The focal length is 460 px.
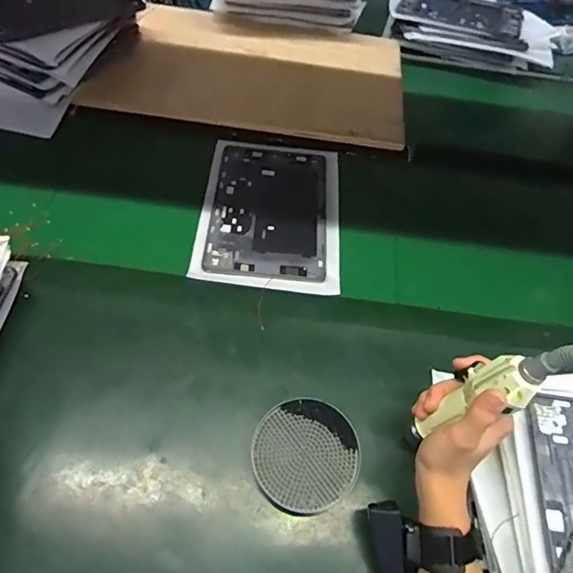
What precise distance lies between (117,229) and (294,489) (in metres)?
0.40

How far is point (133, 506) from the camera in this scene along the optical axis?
0.46 m

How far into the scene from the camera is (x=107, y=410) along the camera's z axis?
1.665 ft

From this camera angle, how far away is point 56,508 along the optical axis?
449mm

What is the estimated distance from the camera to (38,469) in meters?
0.47

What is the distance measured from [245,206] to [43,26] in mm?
432

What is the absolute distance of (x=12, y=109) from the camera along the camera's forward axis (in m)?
0.70

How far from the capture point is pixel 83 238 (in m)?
0.61

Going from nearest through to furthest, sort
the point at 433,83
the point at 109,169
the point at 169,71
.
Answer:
the point at 109,169
the point at 169,71
the point at 433,83

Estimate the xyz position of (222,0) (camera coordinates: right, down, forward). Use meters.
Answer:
(-0.124, -0.556, 0.894)

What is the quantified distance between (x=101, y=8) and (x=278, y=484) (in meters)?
0.79

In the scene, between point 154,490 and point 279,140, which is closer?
point 154,490

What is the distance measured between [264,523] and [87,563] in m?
0.17

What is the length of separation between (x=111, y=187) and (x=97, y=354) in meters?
0.30

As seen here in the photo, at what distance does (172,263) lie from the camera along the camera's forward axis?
1.999 ft

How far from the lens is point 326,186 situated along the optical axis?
718 millimetres

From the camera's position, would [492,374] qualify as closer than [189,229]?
Yes

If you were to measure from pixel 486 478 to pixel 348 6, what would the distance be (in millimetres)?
876

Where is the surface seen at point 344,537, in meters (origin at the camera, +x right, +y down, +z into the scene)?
(0.059, 0.251, 0.460)

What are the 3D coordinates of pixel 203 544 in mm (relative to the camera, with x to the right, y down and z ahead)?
(-80, 248, 442)

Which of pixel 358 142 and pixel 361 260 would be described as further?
pixel 358 142

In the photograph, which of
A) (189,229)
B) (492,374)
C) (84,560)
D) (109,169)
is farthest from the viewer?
(109,169)

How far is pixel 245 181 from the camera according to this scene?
0.71m
